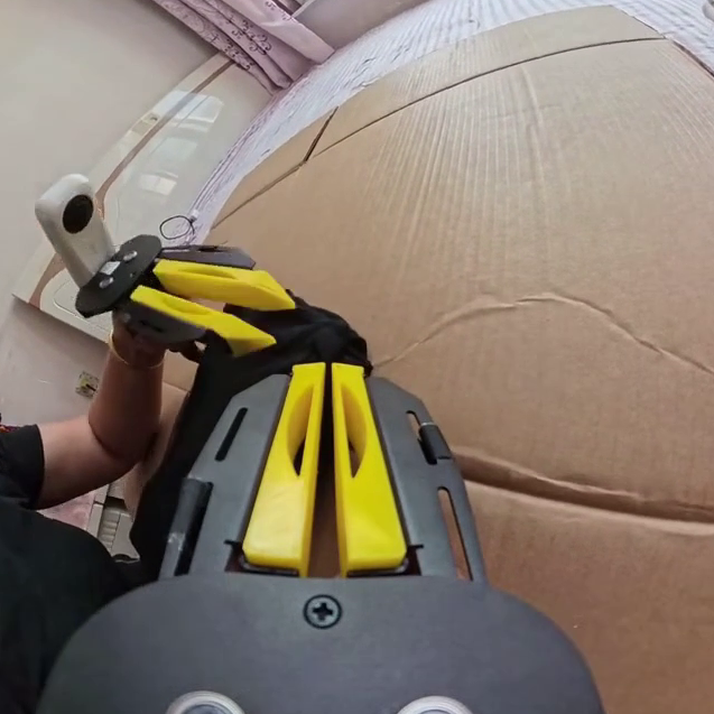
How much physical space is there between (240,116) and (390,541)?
2.321 meters

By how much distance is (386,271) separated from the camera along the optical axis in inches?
9.98

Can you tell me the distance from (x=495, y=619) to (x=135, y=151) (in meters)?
1.994

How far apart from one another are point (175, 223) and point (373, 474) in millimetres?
1695

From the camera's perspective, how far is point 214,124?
148.0 cm

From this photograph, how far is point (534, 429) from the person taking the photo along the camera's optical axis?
0.135 meters

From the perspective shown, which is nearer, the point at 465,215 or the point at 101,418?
the point at 465,215

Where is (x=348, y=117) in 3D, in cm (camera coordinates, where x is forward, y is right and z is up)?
(54.5, -0.7, 49.6)

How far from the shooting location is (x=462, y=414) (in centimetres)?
16.2

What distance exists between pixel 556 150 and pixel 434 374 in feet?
0.683

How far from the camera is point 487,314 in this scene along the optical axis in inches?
7.05

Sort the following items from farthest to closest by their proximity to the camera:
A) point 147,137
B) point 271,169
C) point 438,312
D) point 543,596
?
point 147,137, point 271,169, point 438,312, point 543,596

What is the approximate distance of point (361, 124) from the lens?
0.471 meters

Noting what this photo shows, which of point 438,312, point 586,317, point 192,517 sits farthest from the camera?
point 438,312

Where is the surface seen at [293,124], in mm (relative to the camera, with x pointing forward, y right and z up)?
(984, -220, 874)

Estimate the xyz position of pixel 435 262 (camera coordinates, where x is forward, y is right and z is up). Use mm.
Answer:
(223, 58, 69)

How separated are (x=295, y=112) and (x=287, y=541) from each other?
4.955 feet

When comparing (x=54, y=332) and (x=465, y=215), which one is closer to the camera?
(x=465, y=215)

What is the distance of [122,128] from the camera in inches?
44.37

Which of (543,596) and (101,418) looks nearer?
(543,596)

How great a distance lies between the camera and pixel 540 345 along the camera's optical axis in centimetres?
15.0

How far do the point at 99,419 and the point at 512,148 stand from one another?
54.1 cm

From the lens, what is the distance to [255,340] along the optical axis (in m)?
0.185
